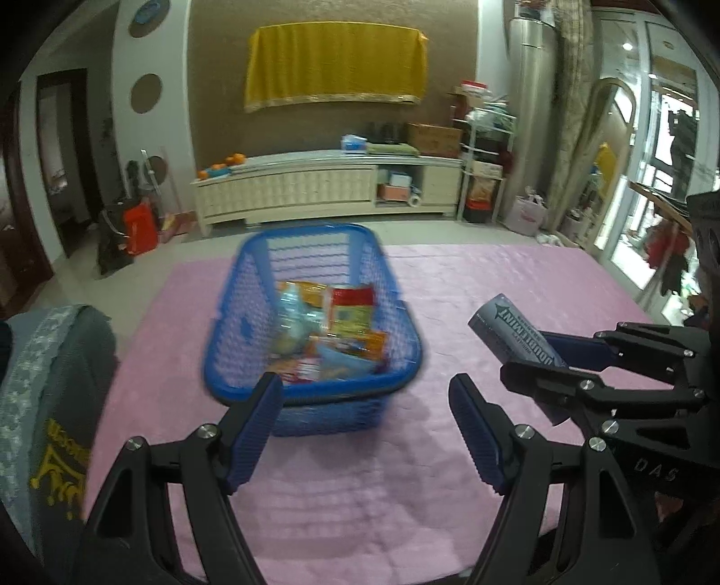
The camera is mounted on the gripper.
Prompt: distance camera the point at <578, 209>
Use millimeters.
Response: 1788 millimeters

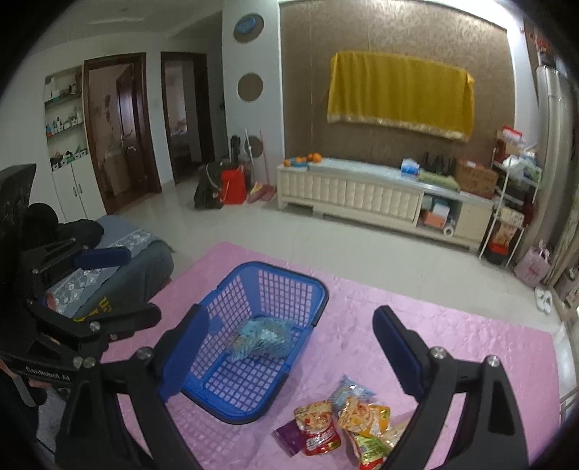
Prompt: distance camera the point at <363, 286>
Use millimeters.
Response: 499 millimeters

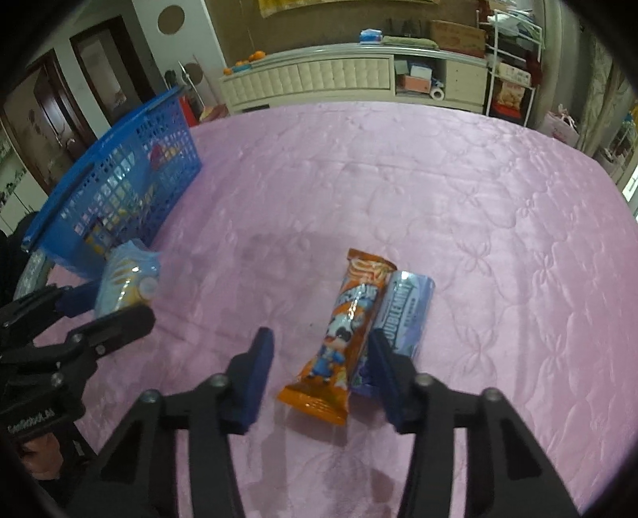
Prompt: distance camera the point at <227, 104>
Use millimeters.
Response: 1300 millimeters

